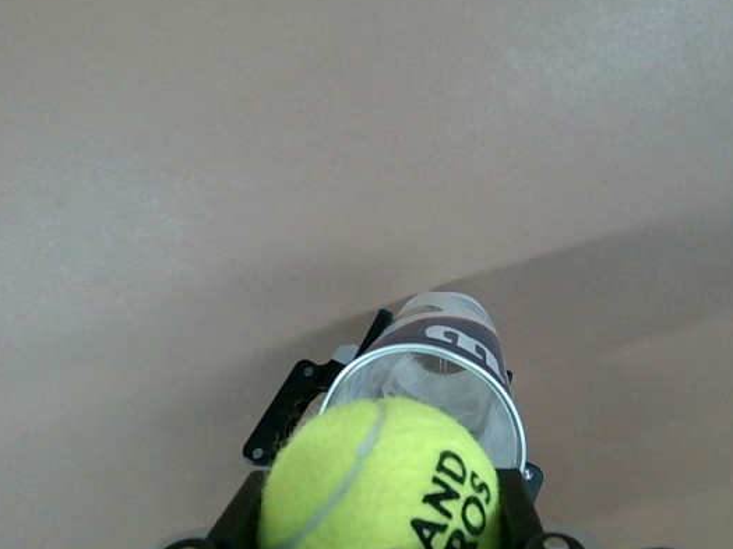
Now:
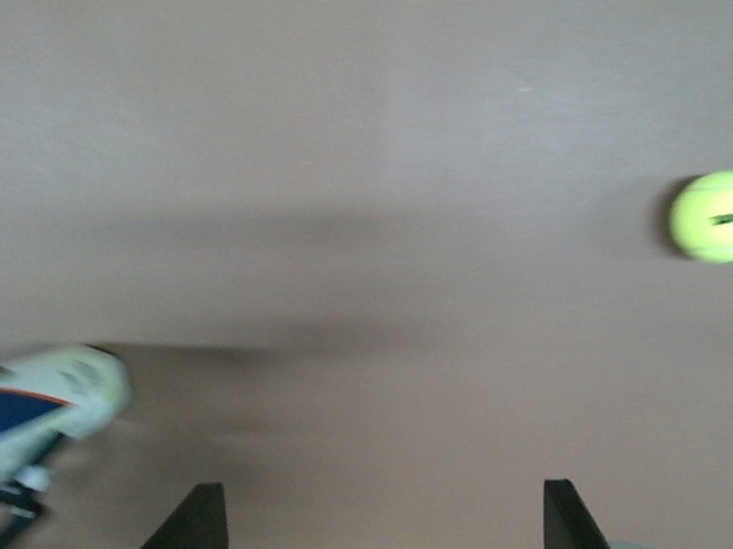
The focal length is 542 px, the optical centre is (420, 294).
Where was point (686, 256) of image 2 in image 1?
out of view
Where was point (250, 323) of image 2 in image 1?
[627, 193]
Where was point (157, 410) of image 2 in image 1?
[531, 343]
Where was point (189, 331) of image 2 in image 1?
[552, 231]
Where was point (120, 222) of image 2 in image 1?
[439, 121]
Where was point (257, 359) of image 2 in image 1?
[644, 237]
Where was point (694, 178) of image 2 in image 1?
out of view
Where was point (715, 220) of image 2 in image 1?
out of view
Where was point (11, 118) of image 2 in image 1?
[282, 38]
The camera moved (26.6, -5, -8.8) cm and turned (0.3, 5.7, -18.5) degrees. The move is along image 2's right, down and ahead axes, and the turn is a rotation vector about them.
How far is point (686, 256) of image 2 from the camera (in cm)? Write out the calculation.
Match in image 1: out of view, so can't triangulate
Estimated depth ~ 44.6 cm
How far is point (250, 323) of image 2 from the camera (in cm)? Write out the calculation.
Match in image 1: (627, 193)
Lens distortion: small
With the camera's turn undone = (627, 193) rotated by (-0.3, -5.7, 18.5) degrees = (588, 259)
Parallax in x = 588 - 250 = 338 px
Pixels from centre = 588 - 420 = 168 px
Depth = (focal length * move right - pixels from centre * move ahead) / parallax = (542 * 26.6 - 168 * (-8.8)) / 338 = (14417.2 - (-1478.4)) / 338 = 15895.6 / 338 = 47.0 cm
